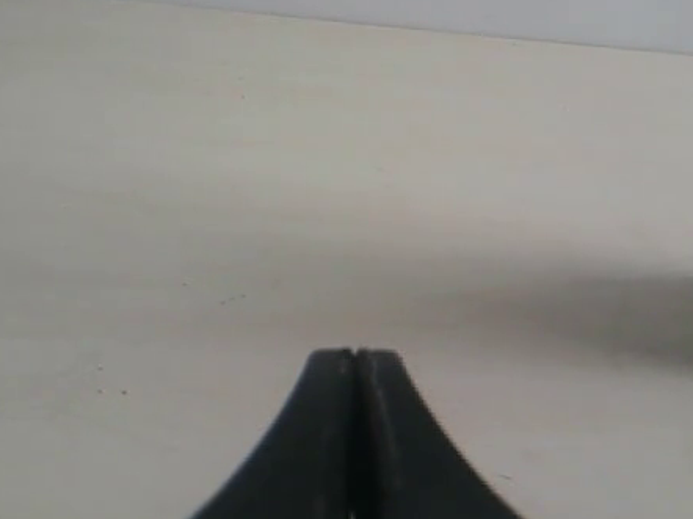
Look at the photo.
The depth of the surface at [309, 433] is 3.6 in.
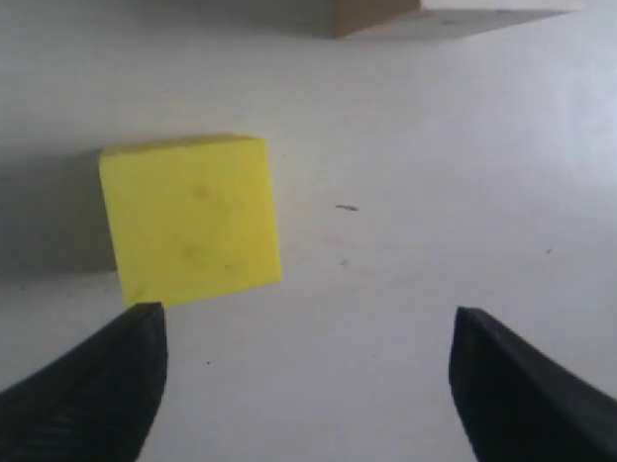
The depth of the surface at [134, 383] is 4.0 in.
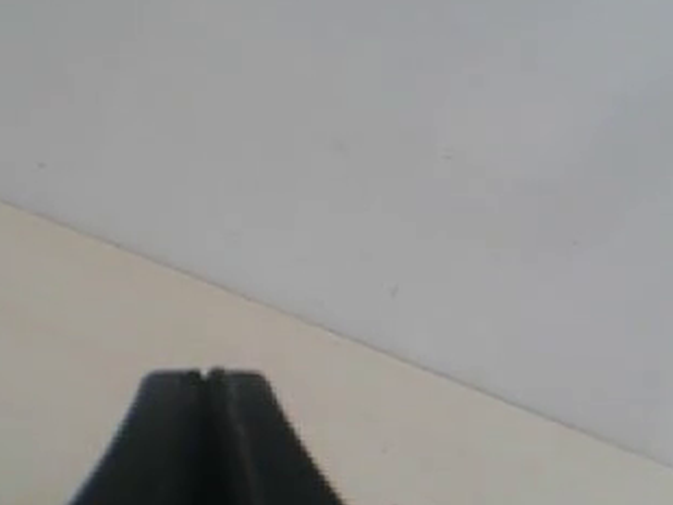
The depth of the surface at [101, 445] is 20.0 in.
